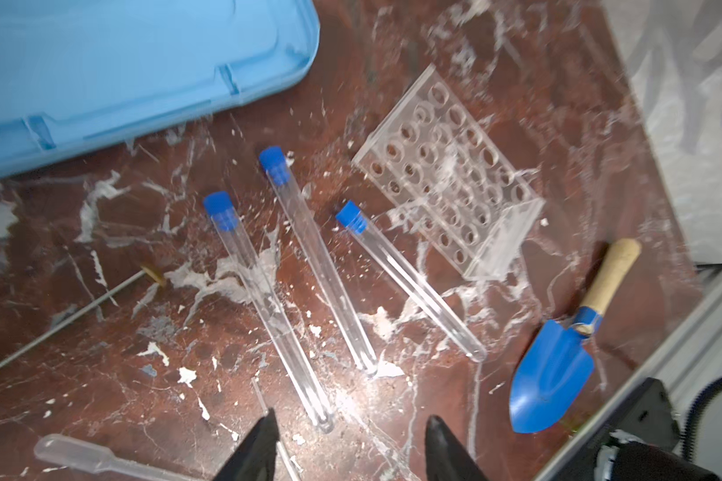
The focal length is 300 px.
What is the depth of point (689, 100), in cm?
35.9
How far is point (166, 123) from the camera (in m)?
0.18
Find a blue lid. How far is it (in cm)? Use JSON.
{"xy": [52, 80], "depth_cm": 16.4}
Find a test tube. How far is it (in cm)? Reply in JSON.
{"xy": [259, 286], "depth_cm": 19.8}
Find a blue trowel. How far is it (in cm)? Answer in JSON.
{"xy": [556, 365], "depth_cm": 26.6}
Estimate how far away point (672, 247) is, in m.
0.35
